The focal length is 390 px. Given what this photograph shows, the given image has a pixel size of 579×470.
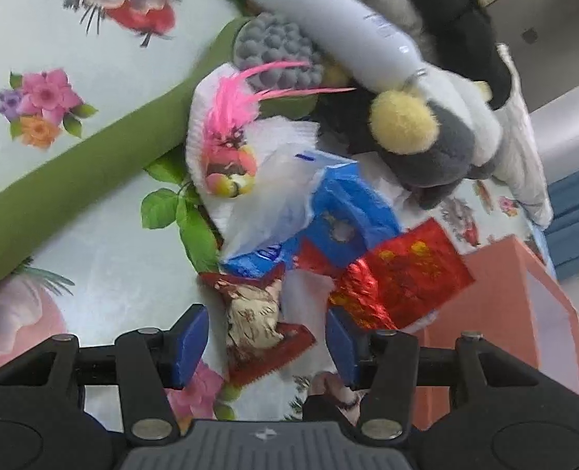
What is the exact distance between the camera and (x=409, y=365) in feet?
0.280

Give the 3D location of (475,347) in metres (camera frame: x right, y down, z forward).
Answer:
(0.049, 0.030, 0.091)

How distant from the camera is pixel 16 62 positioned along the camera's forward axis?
172 mm

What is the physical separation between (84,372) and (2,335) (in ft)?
0.284

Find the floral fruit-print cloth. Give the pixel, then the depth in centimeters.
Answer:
(25,27), 18.0 centimeters

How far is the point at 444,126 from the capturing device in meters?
0.304

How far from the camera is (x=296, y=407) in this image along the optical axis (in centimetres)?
22.6

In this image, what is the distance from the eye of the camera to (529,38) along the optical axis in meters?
1.713

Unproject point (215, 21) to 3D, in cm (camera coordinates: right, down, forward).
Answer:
(-6.5, -19.4, 31.1)

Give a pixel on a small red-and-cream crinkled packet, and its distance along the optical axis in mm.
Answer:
[256,329], 198 mm

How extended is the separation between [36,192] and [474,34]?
0.555 meters

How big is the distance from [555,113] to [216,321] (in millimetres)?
2159

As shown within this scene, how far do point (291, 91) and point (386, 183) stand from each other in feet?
0.375

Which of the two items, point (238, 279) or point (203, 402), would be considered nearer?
point (203, 402)

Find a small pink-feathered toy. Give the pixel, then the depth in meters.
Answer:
(230, 157), 0.224 meters

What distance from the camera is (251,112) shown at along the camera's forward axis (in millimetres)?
244

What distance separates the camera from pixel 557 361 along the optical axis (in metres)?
0.426

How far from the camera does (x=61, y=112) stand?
0.616ft

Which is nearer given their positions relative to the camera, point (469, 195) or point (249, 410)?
point (249, 410)

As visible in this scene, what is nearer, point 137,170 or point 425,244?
point 137,170

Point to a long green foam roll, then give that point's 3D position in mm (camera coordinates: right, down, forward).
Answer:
(25, 209), at (-113, -10, 139)
